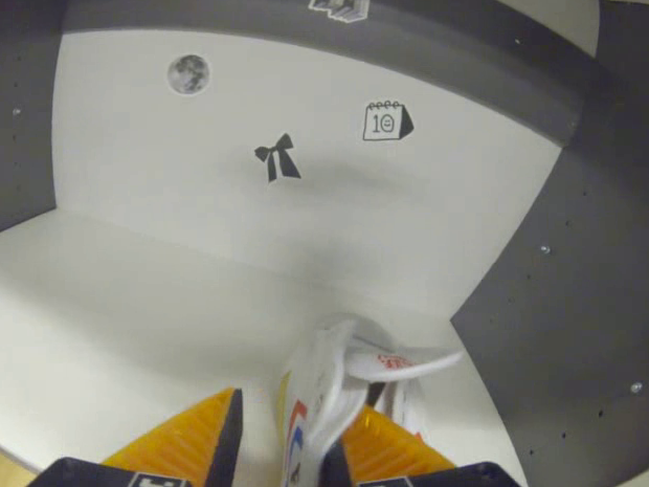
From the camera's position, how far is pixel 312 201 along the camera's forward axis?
0.29m

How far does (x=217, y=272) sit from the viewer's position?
305 mm

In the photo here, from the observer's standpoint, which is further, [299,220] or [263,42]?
[299,220]

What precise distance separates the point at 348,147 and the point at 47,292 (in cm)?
27.4

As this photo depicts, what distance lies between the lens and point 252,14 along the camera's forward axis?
0.654 feet

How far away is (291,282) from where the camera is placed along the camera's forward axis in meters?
0.33

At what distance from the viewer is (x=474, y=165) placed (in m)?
0.26

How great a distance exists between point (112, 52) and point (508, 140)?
0.36 meters

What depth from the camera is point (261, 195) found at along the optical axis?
294mm

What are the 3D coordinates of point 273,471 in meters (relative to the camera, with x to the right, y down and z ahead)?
(-0.022, 0.136, 0.137)

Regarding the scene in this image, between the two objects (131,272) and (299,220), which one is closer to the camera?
(131,272)

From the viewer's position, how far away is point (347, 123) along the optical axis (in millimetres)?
253

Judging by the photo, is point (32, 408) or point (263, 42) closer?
point (32, 408)

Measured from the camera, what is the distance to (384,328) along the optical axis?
309mm

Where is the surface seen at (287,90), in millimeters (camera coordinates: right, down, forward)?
(-26, -138, 239)

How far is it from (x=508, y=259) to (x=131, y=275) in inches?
13.62

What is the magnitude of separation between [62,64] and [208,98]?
17.3 cm

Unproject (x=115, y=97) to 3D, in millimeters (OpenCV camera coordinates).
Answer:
(-183, -156, 234)

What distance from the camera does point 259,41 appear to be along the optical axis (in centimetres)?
21.4

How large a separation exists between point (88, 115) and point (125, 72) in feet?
0.21

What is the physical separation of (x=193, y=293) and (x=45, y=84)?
28.4 cm
